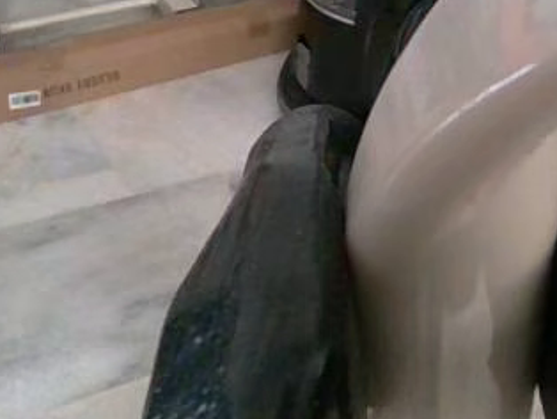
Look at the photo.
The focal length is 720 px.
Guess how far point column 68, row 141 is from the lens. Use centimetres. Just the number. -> 113.6
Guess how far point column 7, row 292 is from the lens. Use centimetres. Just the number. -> 94.5
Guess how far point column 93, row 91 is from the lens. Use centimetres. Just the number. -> 119.6
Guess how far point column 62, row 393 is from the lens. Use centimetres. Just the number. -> 85.7
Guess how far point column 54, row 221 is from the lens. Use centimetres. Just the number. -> 102.3
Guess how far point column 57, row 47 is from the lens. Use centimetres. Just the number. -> 114.7
